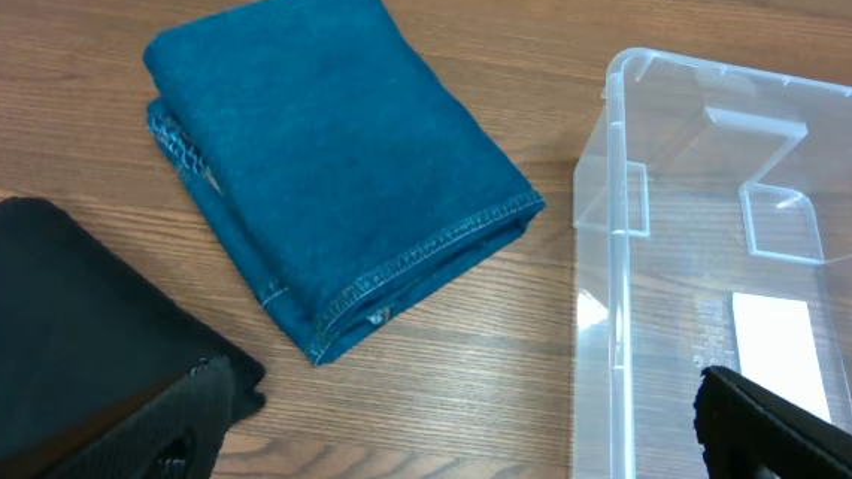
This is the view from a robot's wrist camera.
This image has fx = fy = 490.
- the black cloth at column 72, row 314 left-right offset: 0.259 metres to the left.
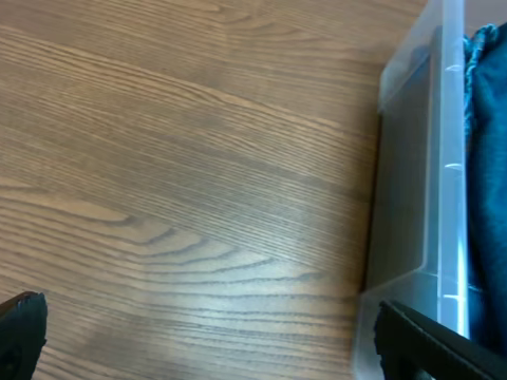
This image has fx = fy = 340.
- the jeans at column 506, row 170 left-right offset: 0.200 metres to the right.
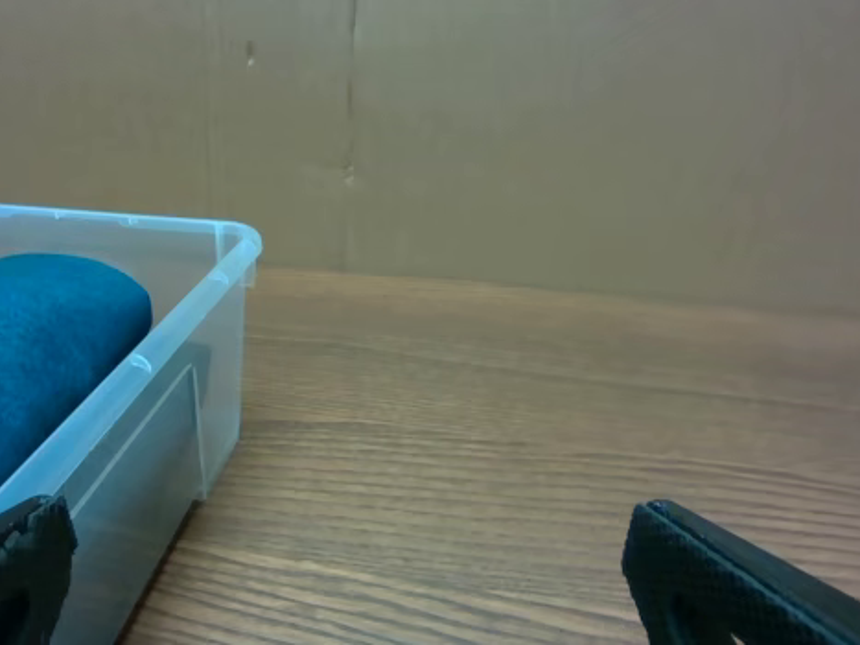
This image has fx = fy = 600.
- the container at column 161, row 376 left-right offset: 0.075 metres to the left.
